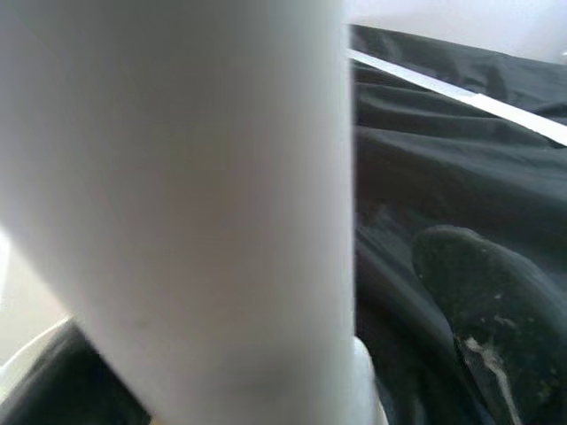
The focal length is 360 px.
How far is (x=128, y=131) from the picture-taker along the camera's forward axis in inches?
1.70

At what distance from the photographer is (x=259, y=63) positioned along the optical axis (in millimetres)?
46

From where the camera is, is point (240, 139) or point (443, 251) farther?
point (443, 251)

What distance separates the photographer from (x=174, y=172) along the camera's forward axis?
2.92 inches

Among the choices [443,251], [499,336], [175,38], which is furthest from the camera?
[443,251]

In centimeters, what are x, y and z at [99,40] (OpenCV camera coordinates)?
(-2.0, -1.9, 4.0)

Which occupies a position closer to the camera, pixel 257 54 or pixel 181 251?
pixel 257 54

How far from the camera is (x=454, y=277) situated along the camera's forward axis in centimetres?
7.3

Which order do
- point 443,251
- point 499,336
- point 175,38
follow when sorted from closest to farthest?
point 175,38 → point 499,336 → point 443,251

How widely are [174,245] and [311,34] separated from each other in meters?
0.051

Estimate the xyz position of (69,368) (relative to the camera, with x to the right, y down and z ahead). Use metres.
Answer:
(-0.037, 0.028, 0.062)

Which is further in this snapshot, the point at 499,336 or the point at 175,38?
the point at 499,336

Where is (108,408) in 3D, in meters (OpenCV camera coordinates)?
(-0.031, 0.036, 0.063)

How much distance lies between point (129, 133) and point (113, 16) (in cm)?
1.3

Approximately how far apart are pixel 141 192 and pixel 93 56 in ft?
0.127

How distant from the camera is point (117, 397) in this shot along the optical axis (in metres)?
0.065

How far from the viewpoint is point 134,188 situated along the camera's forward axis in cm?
6.1

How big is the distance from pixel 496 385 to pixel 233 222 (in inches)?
2.07

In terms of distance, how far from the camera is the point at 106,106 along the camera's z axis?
0.041 meters

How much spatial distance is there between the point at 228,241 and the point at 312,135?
2.4 cm

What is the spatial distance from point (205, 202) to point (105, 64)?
0.038 metres

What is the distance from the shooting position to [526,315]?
0.062m

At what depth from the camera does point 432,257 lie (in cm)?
8.8
